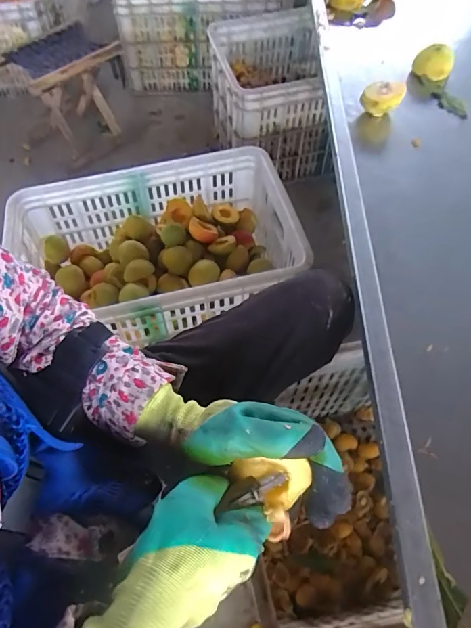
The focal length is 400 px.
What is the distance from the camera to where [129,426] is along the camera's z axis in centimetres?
31.1

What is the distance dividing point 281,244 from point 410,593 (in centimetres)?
62.4

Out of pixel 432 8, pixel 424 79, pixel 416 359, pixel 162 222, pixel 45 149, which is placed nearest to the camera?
pixel 416 359

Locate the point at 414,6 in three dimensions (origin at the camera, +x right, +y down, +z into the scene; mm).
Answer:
(387, -668, 1046)

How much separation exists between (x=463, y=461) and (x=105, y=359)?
34.6 centimetres

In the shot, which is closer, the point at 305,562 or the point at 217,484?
the point at 217,484

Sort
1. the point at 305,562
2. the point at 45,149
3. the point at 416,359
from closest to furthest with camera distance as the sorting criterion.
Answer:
the point at 416,359 < the point at 305,562 < the point at 45,149

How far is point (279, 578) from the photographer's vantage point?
61.7cm

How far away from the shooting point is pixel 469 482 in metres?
0.376

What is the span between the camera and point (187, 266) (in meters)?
0.844

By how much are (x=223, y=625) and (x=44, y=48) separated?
57.68 inches

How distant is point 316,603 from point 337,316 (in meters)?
0.483

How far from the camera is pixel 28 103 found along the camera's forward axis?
1.515m

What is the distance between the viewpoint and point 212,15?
1325mm

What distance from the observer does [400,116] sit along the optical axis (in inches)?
28.49

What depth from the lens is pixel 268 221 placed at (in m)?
0.891

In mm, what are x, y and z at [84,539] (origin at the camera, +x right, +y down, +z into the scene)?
(-109, 163, 260)

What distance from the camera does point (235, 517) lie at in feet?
0.852

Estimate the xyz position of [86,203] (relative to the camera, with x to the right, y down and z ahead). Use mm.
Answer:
(-317, -227, 859)

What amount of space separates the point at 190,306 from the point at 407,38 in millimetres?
879

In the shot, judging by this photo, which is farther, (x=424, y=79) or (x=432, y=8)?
(x=432, y=8)

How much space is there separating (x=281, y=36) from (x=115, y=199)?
0.710 m
